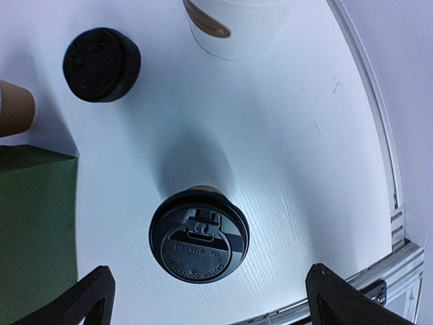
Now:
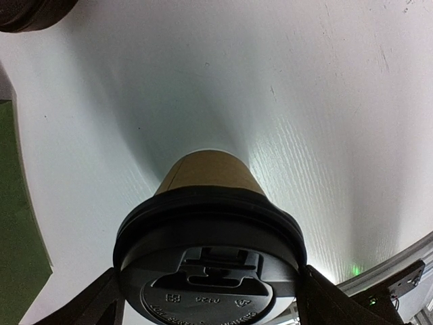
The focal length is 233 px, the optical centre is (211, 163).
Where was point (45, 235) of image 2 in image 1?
[80, 242]
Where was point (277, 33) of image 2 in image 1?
[244, 118]
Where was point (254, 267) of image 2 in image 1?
[218, 223]
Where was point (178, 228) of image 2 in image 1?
[187, 203]
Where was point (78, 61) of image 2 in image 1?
[129, 127]
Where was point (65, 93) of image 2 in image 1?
[118, 144]
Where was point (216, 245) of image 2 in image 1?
[201, 208]
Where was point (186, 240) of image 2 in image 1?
[190, 207]
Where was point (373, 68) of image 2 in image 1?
[308, 134]
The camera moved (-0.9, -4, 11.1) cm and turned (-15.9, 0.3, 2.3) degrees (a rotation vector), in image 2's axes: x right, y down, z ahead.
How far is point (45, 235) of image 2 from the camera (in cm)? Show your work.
Match in image 1: (80, 242)
Lens distortion: too large to triangulate
Estimated depth ≈ 20.4 cm
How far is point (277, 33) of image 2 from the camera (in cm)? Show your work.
Match in image 1: (244, 118)
Lens distortion: too large to triangulate
Estimated depth ≈ 13.3 cm
